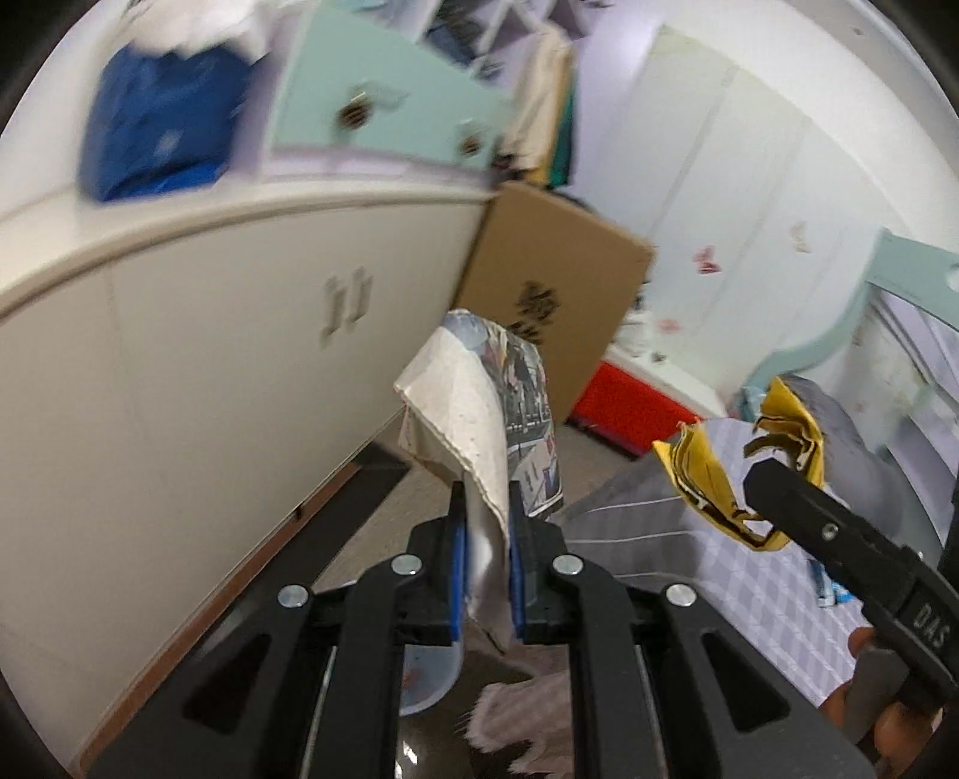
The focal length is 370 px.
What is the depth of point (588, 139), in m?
1.17
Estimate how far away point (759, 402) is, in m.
1.32
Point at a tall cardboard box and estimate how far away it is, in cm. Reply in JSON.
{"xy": [551, 271], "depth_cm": 90.4}
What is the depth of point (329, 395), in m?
0.70
